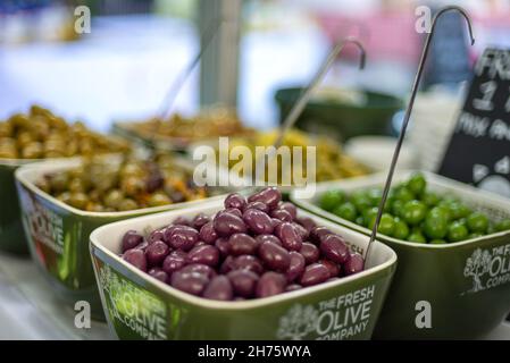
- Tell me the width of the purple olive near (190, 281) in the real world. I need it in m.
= 0.015
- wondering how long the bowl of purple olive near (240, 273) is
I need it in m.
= 0.230
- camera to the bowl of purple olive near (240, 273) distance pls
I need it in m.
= 0.744
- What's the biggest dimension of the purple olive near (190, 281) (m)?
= 0.027
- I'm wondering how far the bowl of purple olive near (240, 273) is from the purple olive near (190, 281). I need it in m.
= 0.038
